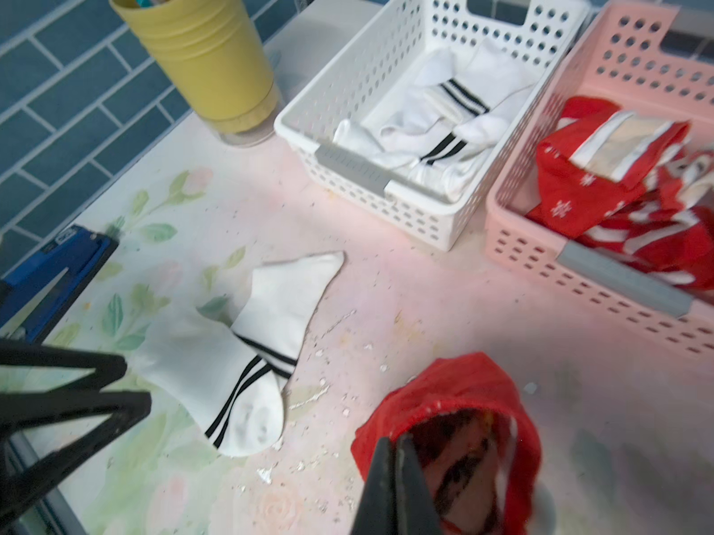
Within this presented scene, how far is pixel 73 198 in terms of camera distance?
481mm

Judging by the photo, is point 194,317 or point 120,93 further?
point 120,93

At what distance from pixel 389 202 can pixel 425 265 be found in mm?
71

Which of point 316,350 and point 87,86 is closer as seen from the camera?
point 316,350

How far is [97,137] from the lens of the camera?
1.542 feet

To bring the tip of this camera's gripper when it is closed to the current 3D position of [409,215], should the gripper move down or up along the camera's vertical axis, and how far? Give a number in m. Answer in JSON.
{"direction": "up", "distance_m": 0.100}

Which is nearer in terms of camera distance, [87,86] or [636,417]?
[636,417]

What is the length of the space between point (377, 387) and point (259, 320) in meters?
0.136

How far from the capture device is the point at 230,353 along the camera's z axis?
300 mm

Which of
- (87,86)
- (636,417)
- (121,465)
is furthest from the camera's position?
(87,86)

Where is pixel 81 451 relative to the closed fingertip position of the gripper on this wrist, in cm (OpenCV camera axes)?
(-15.1, 3.5, 7.4)

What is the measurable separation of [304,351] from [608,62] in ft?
1.498

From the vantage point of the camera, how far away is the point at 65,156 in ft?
1.493

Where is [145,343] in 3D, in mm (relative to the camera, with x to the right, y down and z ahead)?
(-212, 72, 325)

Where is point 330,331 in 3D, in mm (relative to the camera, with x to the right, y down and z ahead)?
(-24, 59, 298)

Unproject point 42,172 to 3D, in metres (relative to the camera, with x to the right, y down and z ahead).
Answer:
(-0.413, -0.117, 0.445)

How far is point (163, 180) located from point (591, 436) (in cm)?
54.9

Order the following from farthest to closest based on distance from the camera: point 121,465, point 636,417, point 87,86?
point 87,86 > point 121,465 > point 636,417

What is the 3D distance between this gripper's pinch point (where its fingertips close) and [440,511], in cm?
4.5

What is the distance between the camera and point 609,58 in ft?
1.069

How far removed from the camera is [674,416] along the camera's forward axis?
210mm

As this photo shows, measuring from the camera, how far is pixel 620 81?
33.3 centimetres

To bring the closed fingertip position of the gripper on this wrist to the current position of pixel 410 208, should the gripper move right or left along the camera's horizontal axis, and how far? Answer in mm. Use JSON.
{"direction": "right", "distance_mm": 40}

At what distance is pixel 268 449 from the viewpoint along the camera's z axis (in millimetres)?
266

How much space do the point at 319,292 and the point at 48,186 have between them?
0.424 metres

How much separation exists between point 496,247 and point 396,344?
0.414 feet

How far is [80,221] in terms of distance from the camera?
43.1 centimetres
